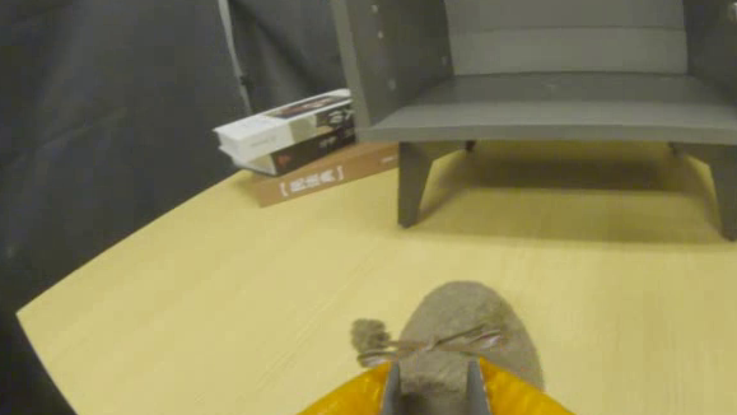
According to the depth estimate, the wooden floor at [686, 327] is 8.2 inches from the camera.
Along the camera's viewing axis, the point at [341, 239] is 17.5 inches out.
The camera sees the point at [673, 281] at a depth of 10.0 inches.
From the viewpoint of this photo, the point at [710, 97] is 11.6 inches away.
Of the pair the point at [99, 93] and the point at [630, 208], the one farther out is the point at [99, 93].
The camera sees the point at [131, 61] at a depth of 31.1 inches.
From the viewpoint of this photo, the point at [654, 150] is 18.8 inches away.
